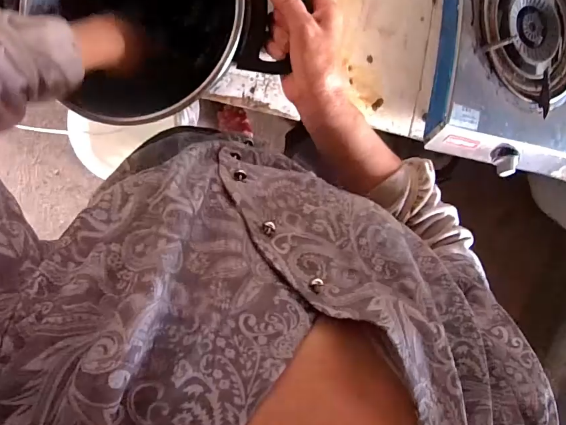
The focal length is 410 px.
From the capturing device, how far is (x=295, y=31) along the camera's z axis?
337 millimetres

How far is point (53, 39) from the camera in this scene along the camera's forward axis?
276 millimetres

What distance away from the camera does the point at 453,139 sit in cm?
59.4

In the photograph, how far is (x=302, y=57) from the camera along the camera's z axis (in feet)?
1.111

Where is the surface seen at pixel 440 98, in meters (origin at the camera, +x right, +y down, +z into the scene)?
(0.246, -0.155, 0.575)

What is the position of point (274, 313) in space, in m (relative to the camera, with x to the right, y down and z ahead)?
(-0.002, 0.053, 0.211)

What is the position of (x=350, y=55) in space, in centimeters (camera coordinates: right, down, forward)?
(11.7, -23.9, 61.8)

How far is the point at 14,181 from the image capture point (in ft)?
4.379

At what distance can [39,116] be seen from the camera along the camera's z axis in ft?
4.144

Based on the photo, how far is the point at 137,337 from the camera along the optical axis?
15.3 centimetres

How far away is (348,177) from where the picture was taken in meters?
0.395

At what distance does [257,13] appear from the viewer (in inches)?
14.07
